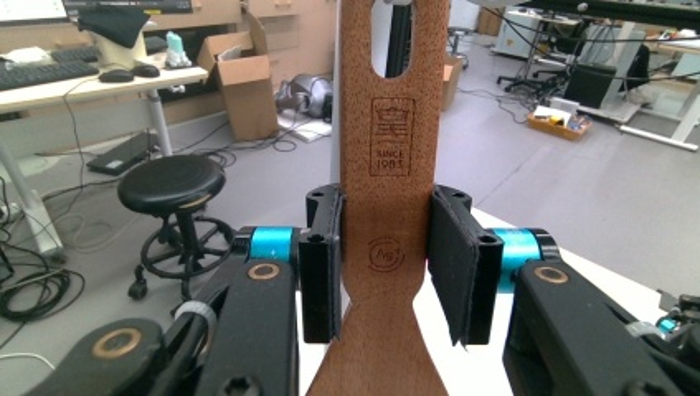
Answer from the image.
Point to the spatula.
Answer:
(387, 165)
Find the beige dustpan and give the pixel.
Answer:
Not in this picture.
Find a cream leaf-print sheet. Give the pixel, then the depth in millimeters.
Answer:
Not in frame.
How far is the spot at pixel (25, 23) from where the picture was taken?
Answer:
About 1202 mm.
